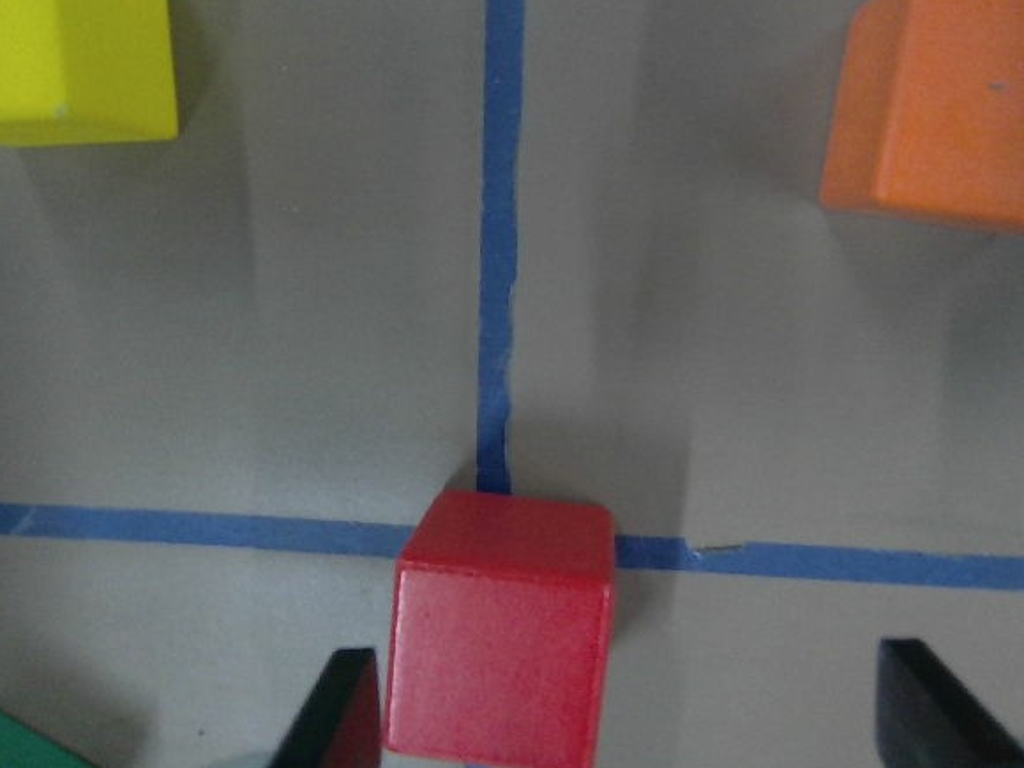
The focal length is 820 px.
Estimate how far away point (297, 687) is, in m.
0.24
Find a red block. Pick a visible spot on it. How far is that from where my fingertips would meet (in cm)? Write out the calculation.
Where the fingertips would meet: at (621, 661), depth ~ 16.0 cm
Red block: at (505, 578), depth ~ 18.4 cm
Forward = object depth - fingertip depth = 18.4 - 16.0 = 2.4 cm
Right of the fingertips ~ -2.4 cm
Down from the fingertips ~ -1.0 cm
Total distance = sqrt(forward**2 + right**2 + down**2) = sqrt(2.4**2 + (-2.4)**2 + (-1.0)**2) = 3.5 cm
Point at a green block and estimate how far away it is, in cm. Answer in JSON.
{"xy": [30, 761], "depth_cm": 24.3}
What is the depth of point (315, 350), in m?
0.23
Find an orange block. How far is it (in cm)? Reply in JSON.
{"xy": [978, 117], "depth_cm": 16.0}
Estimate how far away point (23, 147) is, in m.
0.22
